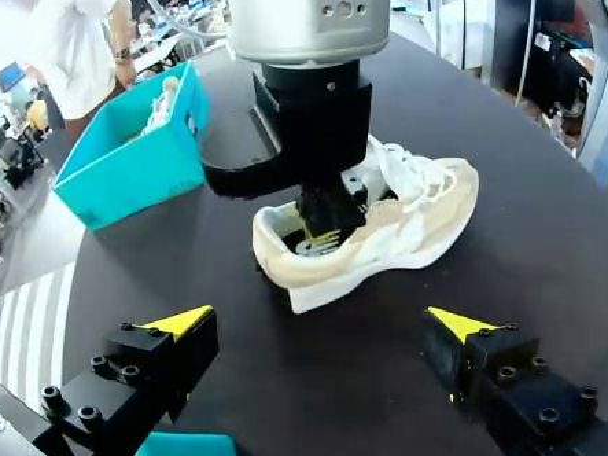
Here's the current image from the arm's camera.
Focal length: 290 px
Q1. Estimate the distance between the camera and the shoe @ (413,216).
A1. Maybe 27.8 cm.

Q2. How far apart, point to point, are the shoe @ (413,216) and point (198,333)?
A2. Somewhere around 24.1 cm.

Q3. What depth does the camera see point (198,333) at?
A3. It's 9.4 cm away.

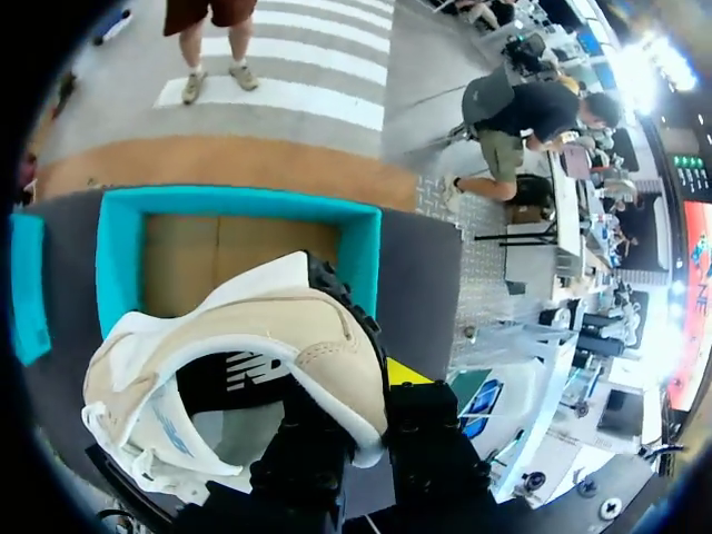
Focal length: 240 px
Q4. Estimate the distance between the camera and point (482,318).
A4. Maybe 180.2 cm.

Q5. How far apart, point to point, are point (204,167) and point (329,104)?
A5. Somewhere around 80.3 cm.

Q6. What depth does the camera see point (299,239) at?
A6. It's 37.3 cm away.

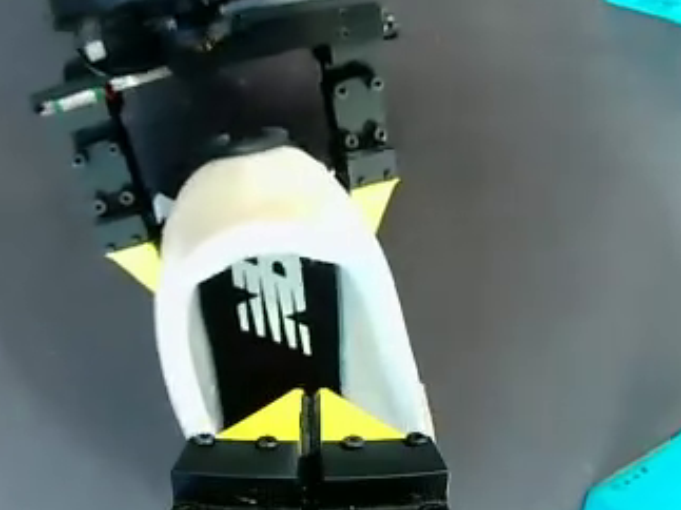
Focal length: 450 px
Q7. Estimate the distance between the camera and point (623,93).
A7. Maybe 25.5 cm.

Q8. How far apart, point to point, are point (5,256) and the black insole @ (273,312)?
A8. Somewhere around 15.3 cm.

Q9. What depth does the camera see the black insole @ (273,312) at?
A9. It's 18.5 cm away.

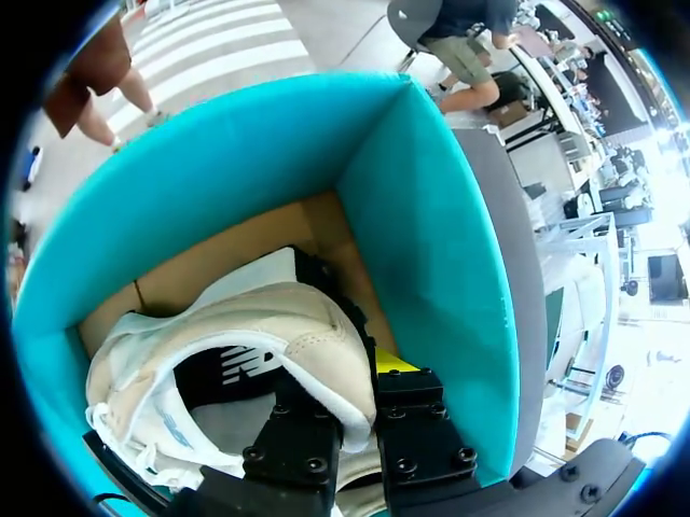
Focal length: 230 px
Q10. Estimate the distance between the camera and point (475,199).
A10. Maybe 7.5 cm.

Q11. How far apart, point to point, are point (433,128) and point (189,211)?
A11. Somewhere around 12.9 cm.

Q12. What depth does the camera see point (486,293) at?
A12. It's 8.6 cm away.

